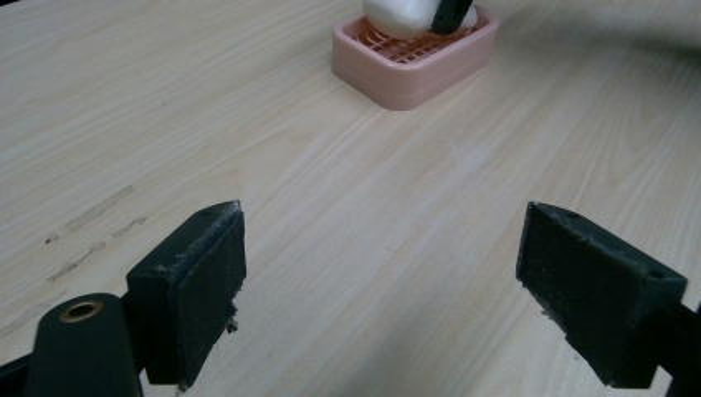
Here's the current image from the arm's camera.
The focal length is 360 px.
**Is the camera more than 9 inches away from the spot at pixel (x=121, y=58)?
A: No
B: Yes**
B

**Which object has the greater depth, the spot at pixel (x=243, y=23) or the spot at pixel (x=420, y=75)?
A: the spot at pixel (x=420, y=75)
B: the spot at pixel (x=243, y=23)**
B

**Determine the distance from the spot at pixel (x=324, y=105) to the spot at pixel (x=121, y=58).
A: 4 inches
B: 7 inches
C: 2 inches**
B

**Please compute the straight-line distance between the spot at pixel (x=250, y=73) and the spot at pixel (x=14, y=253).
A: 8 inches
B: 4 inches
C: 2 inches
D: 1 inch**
A

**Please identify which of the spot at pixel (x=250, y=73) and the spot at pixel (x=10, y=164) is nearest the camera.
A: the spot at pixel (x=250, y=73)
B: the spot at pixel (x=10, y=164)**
B

